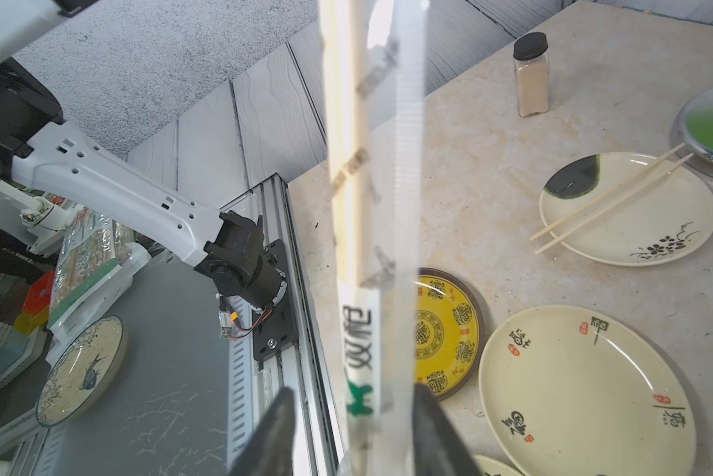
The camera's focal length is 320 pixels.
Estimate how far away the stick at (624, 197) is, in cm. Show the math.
Physical span ≈ 19.4 cm
Edge pixels: (535, 253), (692, 156)
Apparent span = sqrt((692 - 535)^2 + (253 - 156)^2) = 185 px
Distance from the camera = focal length * physical span / apparent span = 320 * 19.4 / 185 = 33.6 cm
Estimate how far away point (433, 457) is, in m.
0.068
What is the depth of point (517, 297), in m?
0.353
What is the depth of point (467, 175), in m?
0.485
